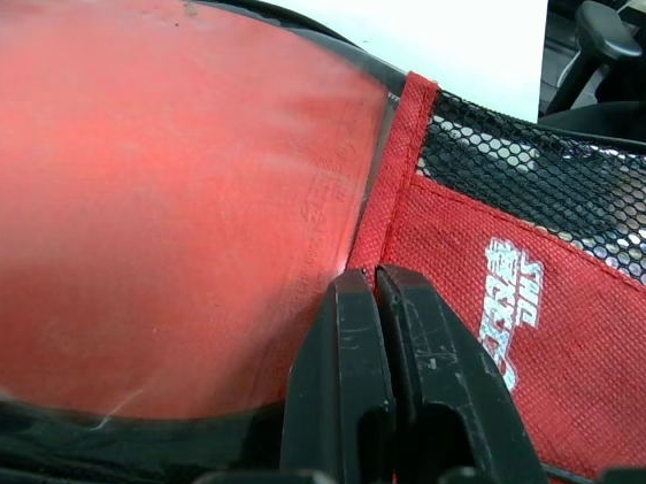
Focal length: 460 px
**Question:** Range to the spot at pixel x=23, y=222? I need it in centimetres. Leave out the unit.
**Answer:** 10.1

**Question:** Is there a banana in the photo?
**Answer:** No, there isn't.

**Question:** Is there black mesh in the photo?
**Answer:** Yes, there is.

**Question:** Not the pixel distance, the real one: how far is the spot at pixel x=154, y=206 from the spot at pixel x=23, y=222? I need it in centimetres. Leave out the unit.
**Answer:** 2.8

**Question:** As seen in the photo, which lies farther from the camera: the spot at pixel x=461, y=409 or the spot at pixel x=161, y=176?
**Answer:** spot at pixel x=161, y=176

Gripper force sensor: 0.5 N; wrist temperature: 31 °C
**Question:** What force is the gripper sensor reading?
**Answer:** 0.5 N.

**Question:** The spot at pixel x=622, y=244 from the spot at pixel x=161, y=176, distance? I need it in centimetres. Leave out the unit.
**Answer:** 12.8

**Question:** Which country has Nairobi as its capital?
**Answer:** Kenya.

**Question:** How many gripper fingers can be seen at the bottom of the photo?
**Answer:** Two.

